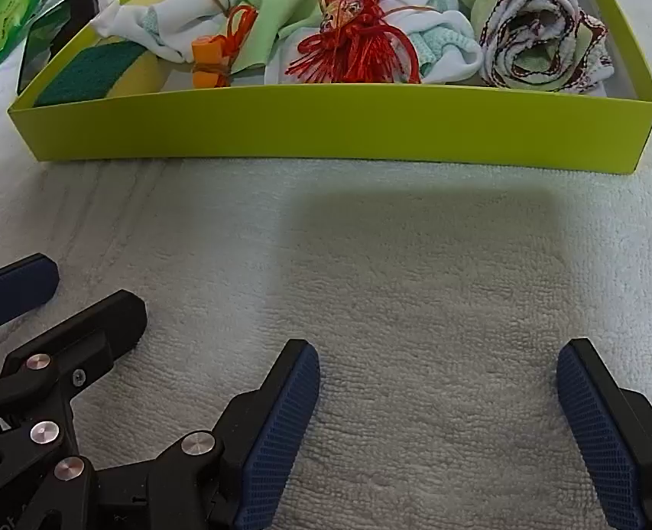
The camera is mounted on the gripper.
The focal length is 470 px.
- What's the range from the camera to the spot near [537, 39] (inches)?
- about 5.5 inches
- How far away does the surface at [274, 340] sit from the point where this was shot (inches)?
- about 5.3 inches
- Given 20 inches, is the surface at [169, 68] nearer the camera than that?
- yes
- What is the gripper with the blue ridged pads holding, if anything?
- It is not holding anything.
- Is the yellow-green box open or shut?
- Open
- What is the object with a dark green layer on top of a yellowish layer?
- A scouring sponge
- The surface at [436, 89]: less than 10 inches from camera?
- yes
